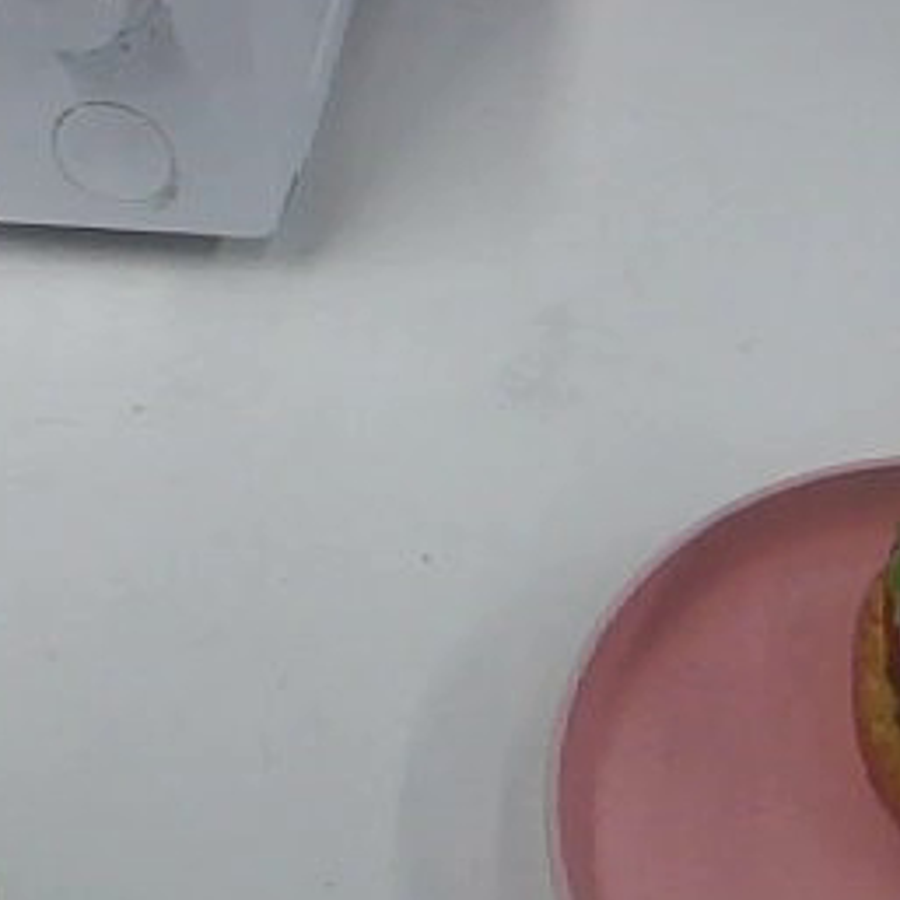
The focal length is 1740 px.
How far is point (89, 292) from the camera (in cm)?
54.0
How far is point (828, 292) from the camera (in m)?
0.541
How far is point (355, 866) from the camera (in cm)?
40.7
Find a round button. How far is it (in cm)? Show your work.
Position in the image: (117, 155)
Opposite edges: (57, 152), (173, 152)
Apparent size = 173 - 57 = 116 px
Real size ≈ 3.5 cm
Depth = focal length * real size / apparent size = 1740 * 3.5 / 116 = 52.5 cm
